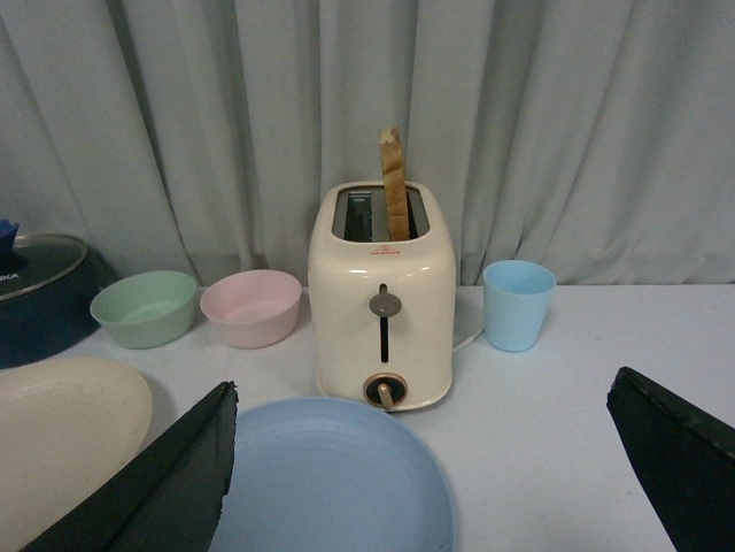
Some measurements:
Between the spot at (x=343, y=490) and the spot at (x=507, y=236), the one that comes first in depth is the spot at (x=343, y=490).
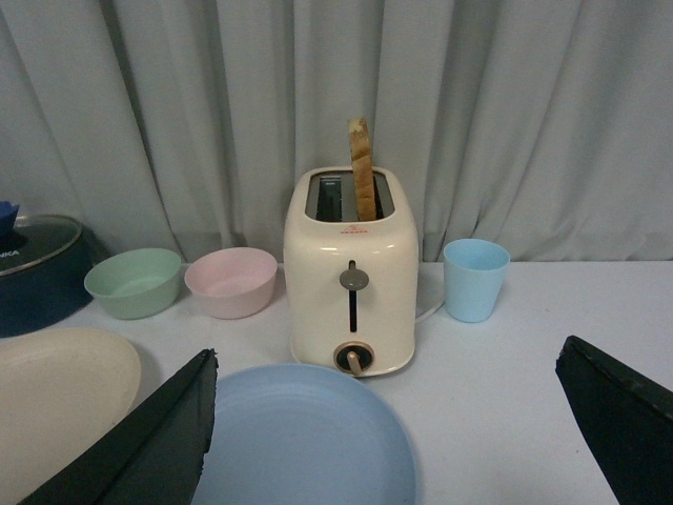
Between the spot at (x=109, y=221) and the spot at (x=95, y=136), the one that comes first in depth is the spot at (x=95, y=136).
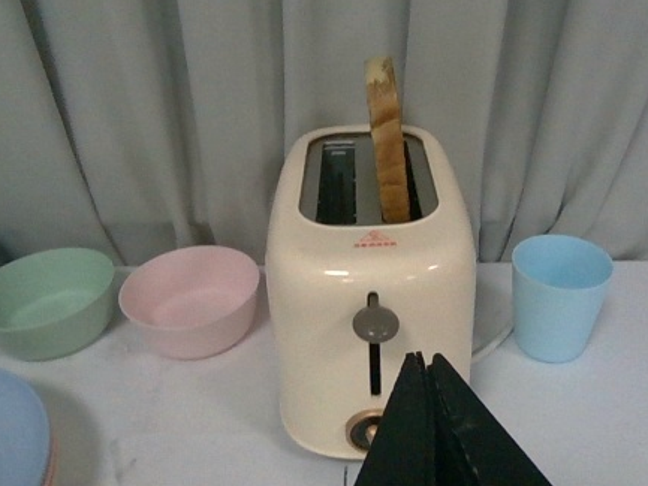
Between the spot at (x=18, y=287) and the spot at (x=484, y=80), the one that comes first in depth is the spot at (x=484, y=80).
